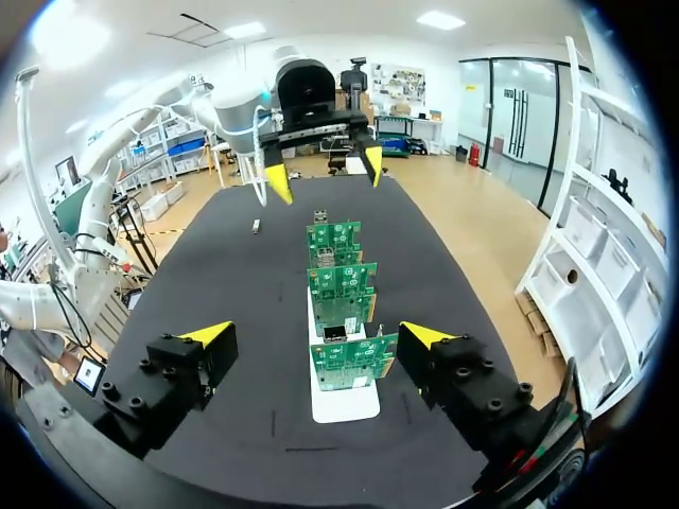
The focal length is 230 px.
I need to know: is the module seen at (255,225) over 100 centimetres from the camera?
No
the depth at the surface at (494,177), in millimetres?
Estimated at 2912 millimetres.
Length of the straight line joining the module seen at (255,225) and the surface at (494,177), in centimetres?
Around 405.4 centimetres, point to point.
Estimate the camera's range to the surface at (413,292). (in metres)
Roughly 0.354 metres.
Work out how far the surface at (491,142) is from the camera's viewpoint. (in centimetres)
Approximately 306.0 centimetres.
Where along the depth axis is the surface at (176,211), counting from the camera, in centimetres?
Close to 254.2 centimetres.
